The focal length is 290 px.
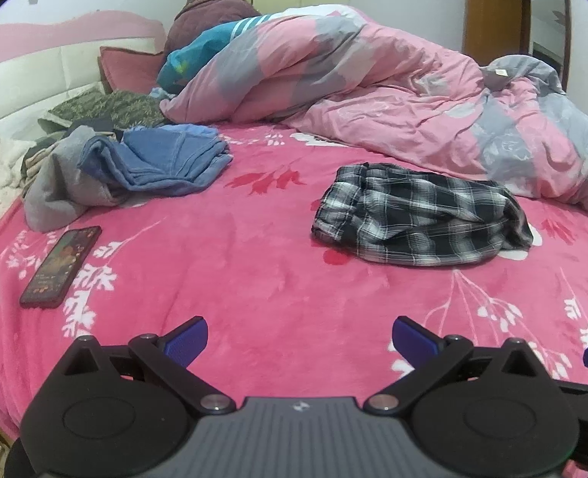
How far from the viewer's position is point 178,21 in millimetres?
974

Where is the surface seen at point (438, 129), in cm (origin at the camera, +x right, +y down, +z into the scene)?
(33.6, -26.1, 57.6)

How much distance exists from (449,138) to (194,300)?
2.001 feet

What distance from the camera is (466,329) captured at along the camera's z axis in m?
0.231

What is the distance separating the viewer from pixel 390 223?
33.2 centimetres

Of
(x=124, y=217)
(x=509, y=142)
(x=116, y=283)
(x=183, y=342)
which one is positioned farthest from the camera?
(x=509, y=142)

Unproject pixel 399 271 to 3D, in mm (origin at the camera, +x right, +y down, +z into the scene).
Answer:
(118, 36, 301)

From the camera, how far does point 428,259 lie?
0.305 metres

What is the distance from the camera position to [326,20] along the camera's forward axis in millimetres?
622

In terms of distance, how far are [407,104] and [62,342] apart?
0.828 m

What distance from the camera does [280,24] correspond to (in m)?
0.634

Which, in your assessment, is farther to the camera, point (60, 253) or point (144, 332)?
point (60, 253)

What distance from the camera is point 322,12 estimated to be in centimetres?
67.6

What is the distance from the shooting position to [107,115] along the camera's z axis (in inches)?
27.24

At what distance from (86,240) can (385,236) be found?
1.322 ft

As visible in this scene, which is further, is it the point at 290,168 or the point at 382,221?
the point at 290,168

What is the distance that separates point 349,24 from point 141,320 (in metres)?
0.823

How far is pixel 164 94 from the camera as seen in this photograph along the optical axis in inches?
34.39

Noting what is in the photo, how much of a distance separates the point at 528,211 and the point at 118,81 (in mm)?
1403

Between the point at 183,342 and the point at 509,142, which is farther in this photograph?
the point at 509,142

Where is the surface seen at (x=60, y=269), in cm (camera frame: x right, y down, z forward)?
(-29.9, 3.4, 27.2)

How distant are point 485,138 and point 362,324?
0.584 meters

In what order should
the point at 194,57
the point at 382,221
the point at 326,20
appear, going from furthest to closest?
the point at 194,57 → the point at 326,20 → the point at 382,221
